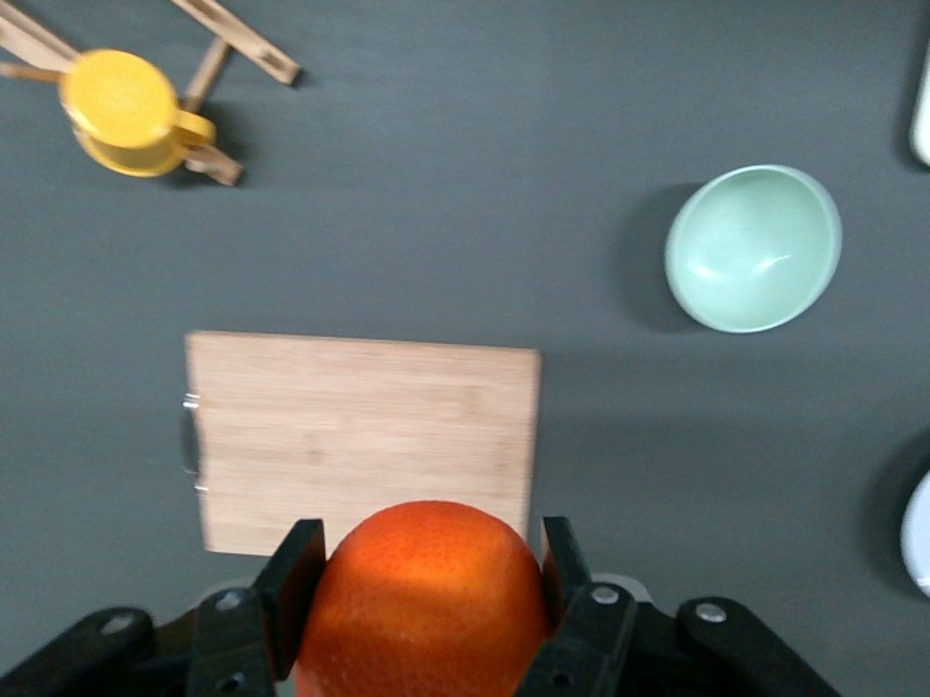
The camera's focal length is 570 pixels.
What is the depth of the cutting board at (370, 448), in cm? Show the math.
Actual span ≈ 33.0 cm
Opposite edges: (198, 441), (532, 455)
Span in the image = √((532 - 198)² + (455 - 441)²) = 334 px
Distance = focal length · actual span / span in the image = 570 · 33.0 / 334 = 56.3 cm
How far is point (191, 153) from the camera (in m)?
0.46
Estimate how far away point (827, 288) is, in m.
0.51
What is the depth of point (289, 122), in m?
0.49
